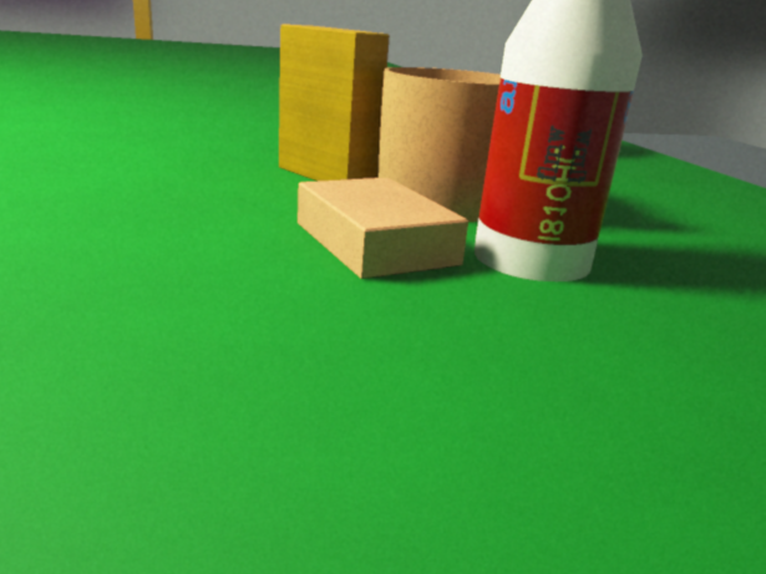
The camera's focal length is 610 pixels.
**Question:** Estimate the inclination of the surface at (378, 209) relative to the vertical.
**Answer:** 90 deg

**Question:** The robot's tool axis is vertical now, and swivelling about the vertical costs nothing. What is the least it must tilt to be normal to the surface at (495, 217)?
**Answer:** 90 deg

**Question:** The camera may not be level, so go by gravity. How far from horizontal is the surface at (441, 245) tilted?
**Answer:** 90 deg

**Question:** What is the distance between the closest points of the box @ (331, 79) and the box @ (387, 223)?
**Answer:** 4.4 cm

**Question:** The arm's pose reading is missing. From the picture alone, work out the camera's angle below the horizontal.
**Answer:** 24 deg

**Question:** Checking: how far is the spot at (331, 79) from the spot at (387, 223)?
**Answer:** 12.9 cm

